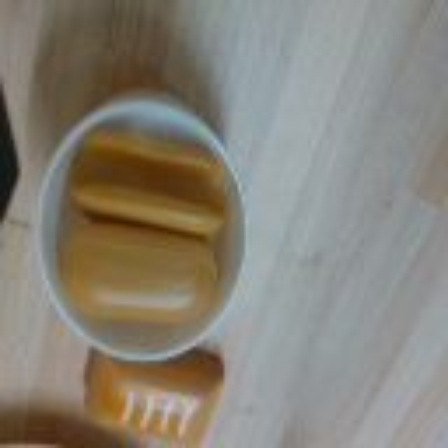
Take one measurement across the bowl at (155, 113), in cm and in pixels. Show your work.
Real size ≈ 11.1 cm
Edge pixels: (40, 225), (246, 225)
Size in pixels = 246 − 40 = 206 px
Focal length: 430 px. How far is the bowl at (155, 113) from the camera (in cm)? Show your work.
Distance from the camera = focal length × real size ÷ size in pixels = 430 × 11.1 ÷ 206 = 23.2 cm
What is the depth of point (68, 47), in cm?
23.5
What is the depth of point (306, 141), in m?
0.27
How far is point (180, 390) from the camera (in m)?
0.30
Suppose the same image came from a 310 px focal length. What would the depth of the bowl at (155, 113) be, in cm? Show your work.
Distance from the camera = focal length × real size ÷ size in pixels = 310 × 11.1 ÷ 206 = 16.7 cm
